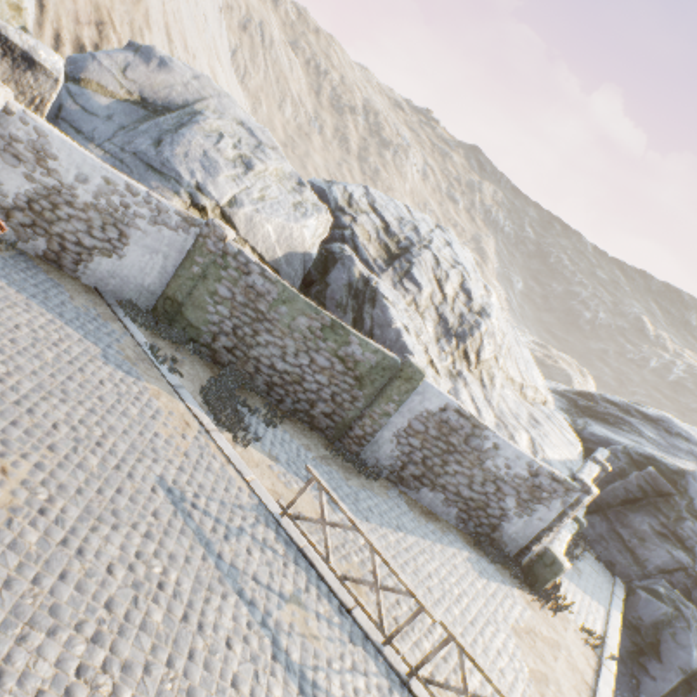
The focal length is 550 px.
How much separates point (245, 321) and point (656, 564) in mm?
18275

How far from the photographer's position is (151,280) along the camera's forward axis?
14.1m

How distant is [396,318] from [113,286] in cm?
856

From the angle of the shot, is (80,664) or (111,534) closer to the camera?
(80,664)

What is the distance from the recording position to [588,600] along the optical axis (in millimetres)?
18922

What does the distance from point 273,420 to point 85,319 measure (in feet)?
17.0

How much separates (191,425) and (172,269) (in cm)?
467

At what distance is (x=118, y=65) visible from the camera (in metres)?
16.8

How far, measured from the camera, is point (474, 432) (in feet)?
51.8

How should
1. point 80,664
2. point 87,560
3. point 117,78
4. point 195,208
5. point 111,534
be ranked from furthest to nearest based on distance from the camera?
point 117,78, point 195,208, point 111,534, point 87,560, point 80,664

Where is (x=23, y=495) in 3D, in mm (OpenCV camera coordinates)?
(-4612, 2077, 7297)

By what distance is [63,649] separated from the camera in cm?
604

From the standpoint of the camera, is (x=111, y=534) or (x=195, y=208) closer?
(x=111, y=534)

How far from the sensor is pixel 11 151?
39.2 feet

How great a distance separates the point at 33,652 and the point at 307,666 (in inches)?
164

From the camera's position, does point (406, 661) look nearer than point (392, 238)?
Yes

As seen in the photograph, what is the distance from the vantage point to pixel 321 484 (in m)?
10.7

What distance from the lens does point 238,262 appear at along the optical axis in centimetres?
1409

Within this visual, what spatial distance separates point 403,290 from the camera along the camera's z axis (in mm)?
21714

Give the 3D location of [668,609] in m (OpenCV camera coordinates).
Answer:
(10.86, 9.02, 21.13)

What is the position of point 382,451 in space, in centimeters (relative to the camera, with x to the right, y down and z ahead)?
(85, 288, 1589)

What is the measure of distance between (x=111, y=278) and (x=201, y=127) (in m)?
5.90

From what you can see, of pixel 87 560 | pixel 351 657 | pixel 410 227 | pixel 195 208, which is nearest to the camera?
pixel 87 560
